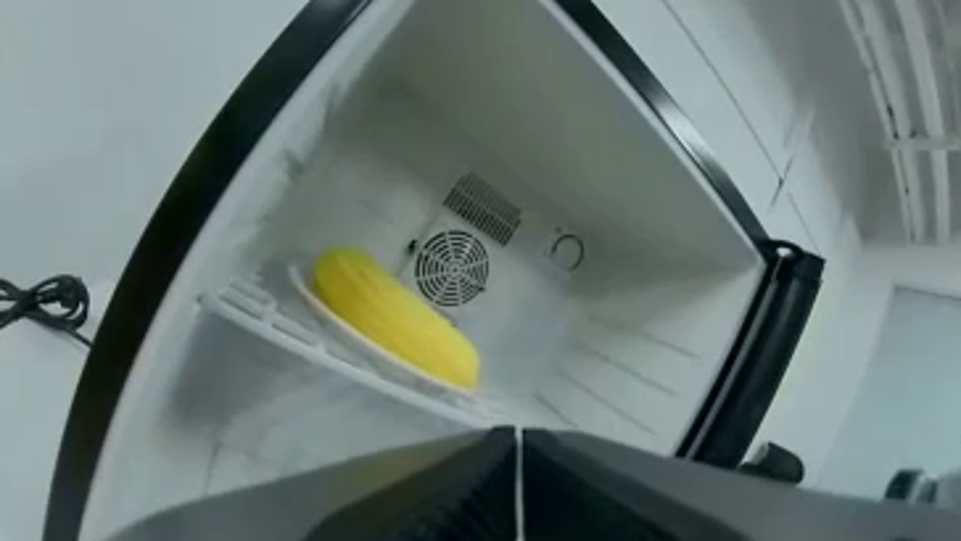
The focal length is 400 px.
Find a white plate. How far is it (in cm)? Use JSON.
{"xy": [352, 336], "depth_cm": 22.4}
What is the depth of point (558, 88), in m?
0.267
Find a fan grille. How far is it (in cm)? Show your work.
Position in the image: (452, 265)
Edges: (451, 230), (451, 307)
Apparent size = 307 - 230 = 77 px
Real size ≈ 8.1 cm
Distance from the camera = focal length · real size / apparent size = 400 · 8.1 / 77 = 42.1 cm
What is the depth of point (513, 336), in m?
0.464
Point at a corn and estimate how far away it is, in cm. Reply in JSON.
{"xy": [352, 283], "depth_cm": 27.6}
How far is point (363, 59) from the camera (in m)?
0.195
